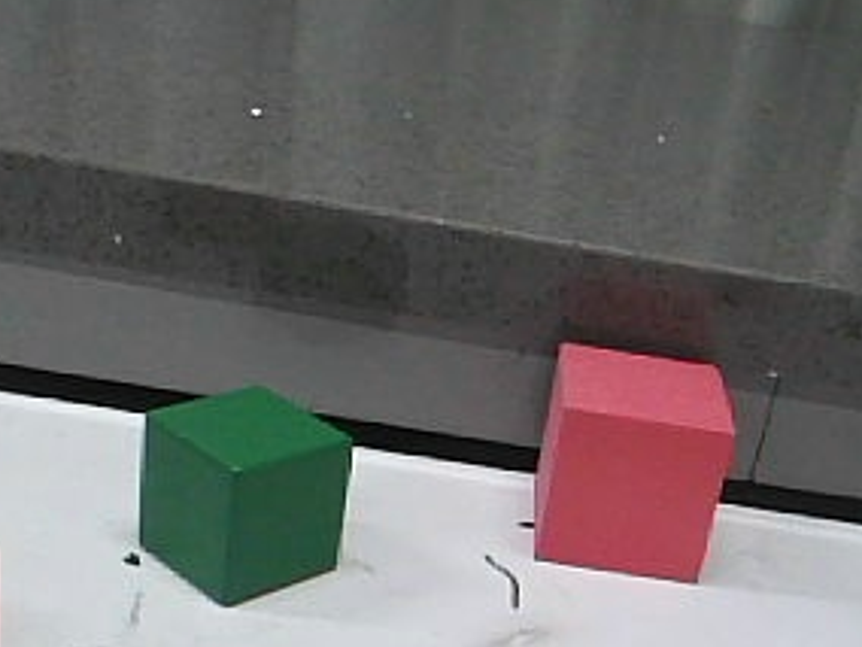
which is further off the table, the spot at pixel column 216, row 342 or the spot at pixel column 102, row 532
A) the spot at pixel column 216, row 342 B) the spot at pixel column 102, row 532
A)
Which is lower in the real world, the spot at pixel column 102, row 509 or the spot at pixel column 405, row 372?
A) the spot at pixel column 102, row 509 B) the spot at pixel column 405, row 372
A)
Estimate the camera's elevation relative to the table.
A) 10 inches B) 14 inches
A)
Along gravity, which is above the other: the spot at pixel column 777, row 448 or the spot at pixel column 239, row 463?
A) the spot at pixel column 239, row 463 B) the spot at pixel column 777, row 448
A)
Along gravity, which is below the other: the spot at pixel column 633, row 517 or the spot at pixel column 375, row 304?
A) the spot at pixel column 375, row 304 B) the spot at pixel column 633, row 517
B)
